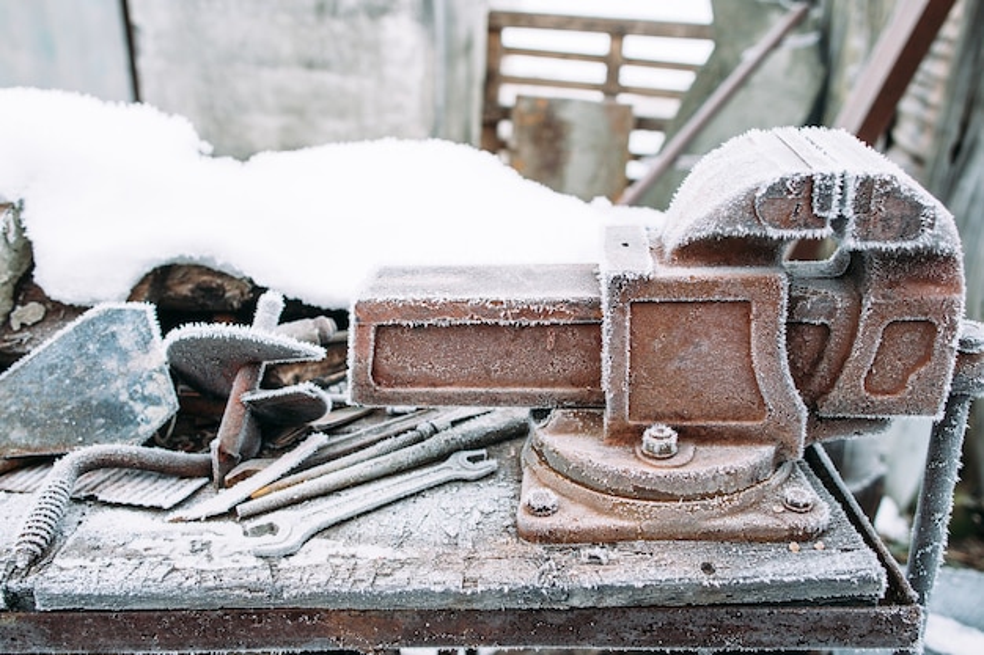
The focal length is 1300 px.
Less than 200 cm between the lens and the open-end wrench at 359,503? yes
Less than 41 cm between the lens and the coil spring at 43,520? no
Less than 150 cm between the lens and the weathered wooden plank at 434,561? yes
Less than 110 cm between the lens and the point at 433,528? yes
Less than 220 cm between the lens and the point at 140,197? yes
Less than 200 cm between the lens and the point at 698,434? yes
